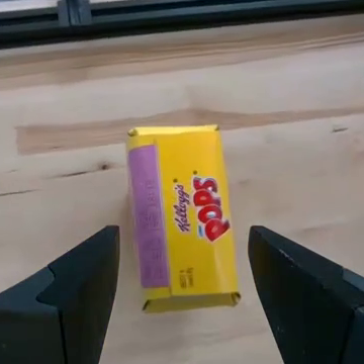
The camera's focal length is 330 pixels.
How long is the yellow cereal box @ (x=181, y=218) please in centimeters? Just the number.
7.3
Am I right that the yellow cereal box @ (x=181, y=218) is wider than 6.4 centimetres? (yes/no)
No.
